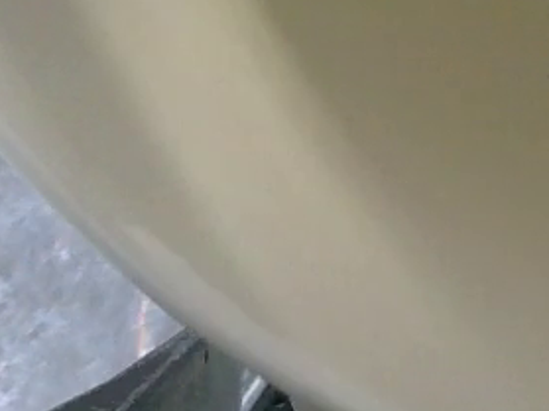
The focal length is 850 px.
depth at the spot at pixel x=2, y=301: 43 cm
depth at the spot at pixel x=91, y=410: 10 cm
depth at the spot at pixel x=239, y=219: 6 cm
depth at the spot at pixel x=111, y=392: 11 cm
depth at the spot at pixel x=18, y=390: 42 cm
